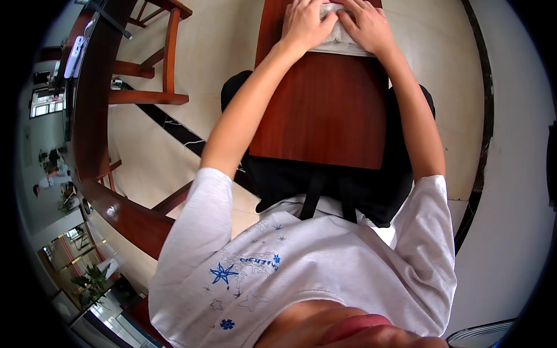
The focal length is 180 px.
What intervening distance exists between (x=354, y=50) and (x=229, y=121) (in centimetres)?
28.5

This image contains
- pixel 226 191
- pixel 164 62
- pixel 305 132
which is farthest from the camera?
pixel 164 62

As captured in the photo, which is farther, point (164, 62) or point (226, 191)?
point (164, 62)

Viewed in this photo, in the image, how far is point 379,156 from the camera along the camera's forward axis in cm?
33.6

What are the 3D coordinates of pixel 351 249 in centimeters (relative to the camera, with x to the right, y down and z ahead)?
(9.8, 13.1, 24.8)

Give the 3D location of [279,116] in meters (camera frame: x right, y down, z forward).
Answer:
(-0.019, -0.105, 0.361)

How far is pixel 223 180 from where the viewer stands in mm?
275

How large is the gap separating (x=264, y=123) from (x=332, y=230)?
268 millimetres

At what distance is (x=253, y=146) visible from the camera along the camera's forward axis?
38.2 centimetres

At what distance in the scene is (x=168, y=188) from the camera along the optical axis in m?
1.049

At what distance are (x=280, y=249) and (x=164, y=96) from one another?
92.7 cm

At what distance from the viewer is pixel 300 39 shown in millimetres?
259

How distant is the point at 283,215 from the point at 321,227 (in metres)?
0.093

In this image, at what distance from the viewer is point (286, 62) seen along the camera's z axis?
277 millimetres

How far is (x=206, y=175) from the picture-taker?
0.261 m

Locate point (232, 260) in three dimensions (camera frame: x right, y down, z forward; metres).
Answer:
(-0.081, 0.134, 0.223)

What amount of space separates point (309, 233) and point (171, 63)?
1.023 meters

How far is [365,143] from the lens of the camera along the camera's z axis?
0.335 meters

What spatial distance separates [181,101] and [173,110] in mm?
123

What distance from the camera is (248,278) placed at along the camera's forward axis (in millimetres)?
199

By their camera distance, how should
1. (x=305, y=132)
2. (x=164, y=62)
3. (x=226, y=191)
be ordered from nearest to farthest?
(x=226, y=191)
(x=305, y=132)
(x=164, y=62)
